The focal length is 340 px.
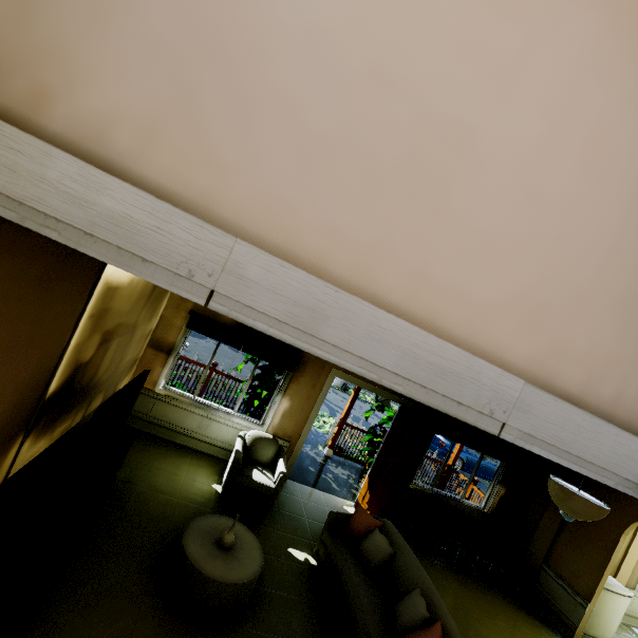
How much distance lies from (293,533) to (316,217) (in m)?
5.12

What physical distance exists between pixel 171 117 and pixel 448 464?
995 centimetres

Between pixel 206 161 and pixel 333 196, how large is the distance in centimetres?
35

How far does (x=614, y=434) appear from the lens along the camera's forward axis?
47.5 inches

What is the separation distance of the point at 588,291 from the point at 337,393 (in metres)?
20.0

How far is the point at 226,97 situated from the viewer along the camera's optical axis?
2.82 ft

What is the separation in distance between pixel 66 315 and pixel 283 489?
4724 mm

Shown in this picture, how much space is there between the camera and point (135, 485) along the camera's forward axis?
4.28 m

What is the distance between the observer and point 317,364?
606cm

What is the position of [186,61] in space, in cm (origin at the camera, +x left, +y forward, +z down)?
(33, 83, -64)

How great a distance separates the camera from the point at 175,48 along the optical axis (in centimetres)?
83

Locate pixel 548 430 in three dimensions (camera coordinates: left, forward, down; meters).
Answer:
(-0.76, 1.15, 0.37)

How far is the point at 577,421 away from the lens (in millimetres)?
1168

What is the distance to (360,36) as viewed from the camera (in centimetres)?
92

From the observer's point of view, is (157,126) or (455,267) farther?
(455,267)

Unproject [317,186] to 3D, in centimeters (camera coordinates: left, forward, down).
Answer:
(1, 93, -37)

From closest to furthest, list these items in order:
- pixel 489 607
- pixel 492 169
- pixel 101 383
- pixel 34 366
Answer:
pixel 492 169
pixel 34 366
pixel 101 383
pixel 489 607

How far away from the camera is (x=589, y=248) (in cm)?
113

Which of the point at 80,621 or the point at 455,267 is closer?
the point at 455,267

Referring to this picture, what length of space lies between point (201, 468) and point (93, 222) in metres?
5.36

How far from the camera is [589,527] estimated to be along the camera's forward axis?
5771mm

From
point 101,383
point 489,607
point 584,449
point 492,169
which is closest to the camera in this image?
point 492,169

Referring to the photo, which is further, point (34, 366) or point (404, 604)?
point (404, 604)
